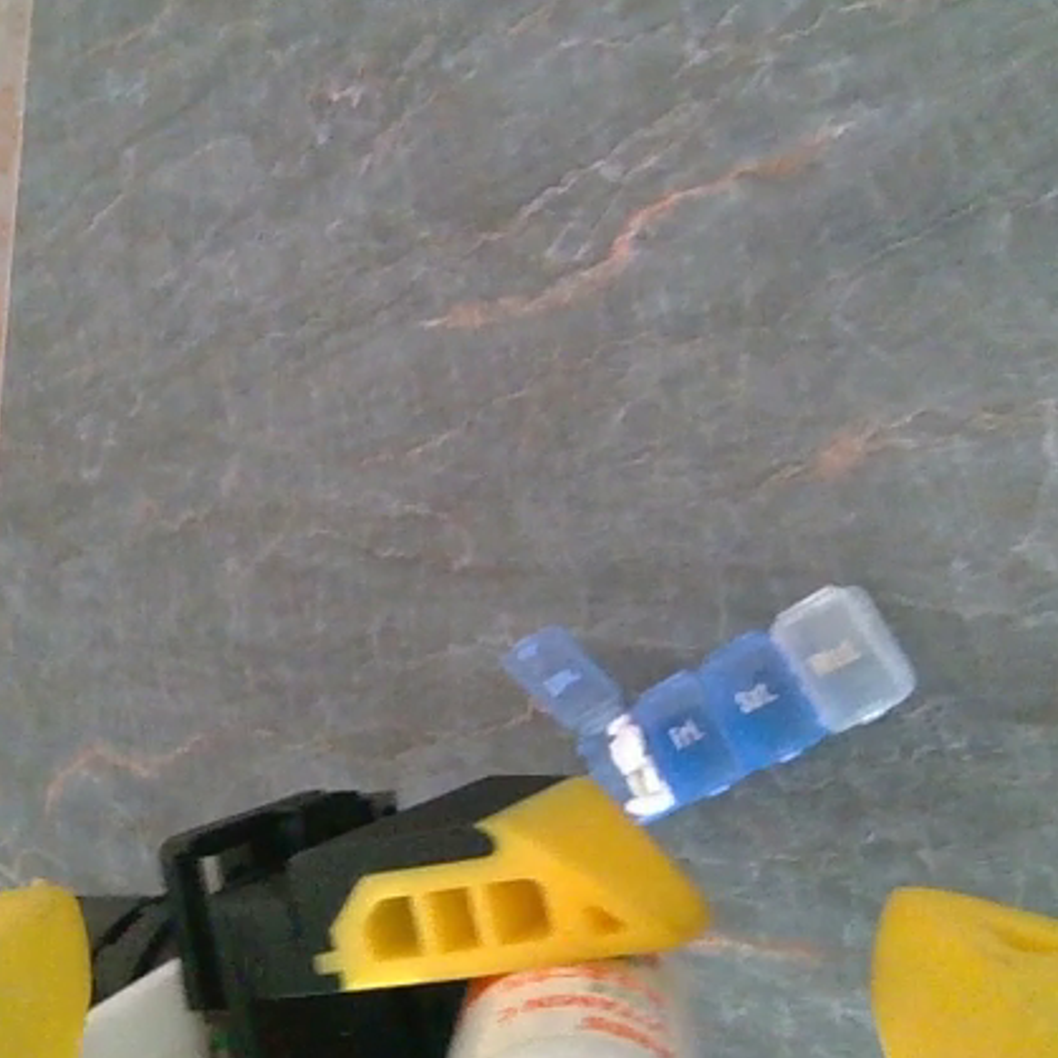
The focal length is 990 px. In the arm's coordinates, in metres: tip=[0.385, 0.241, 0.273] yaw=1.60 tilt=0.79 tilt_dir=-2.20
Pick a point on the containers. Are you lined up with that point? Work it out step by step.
Containers: at (708, 715)
Spot straight below the gripper: (1011, 679)
Gap right in the image ≈ -0.086 m
Gap up in the image ≈ -0.015 m
Image right, in the arm's axes = (cos(yaw), sin(yaw)) = (cos(1.60), sin(1.60)) = (-0.029, 1.000)
Image up, in the arm's axes = (-sin(yaw), cos(yaw)) = (-1.000, -0.029)
Move = gap right × image right + gap up × image up = -0.086 × (-0.029, 1.000) + (-0.015) × (-1.000, -0.029) = (0.017, -0.086) m
New position = tip + move = (0.385, 0.241) + (0.017, -0.086) = (0.402, 0.155) m
Length of the move = √(0.017² + (-0.086)²) = 0.088 m
Lined up (within 0.02 m)? 0.088 ≥ 0.02, so no
